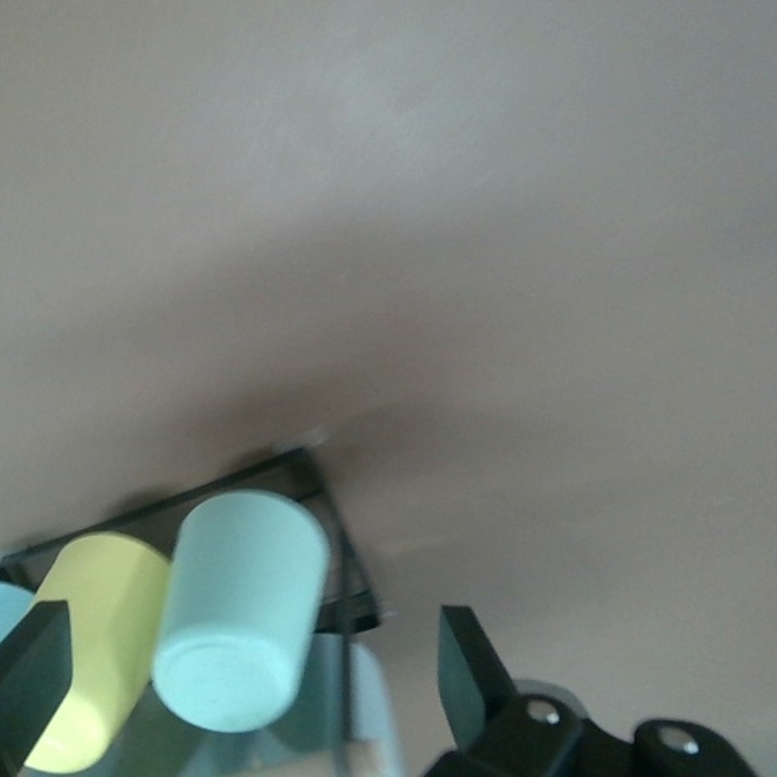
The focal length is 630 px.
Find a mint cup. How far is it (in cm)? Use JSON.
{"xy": [242, 615], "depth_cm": 24.5}
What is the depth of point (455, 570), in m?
0.410
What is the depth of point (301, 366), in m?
0.372
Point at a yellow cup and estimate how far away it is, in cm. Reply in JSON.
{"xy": [104, 625], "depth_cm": 27.8}
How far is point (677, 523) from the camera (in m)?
0.393
